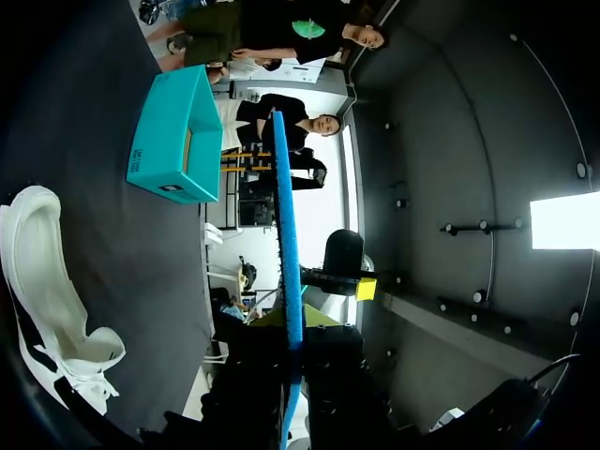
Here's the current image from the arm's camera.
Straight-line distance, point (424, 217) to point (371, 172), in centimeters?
122

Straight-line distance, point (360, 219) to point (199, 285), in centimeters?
279

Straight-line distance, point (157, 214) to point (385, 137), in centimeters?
389

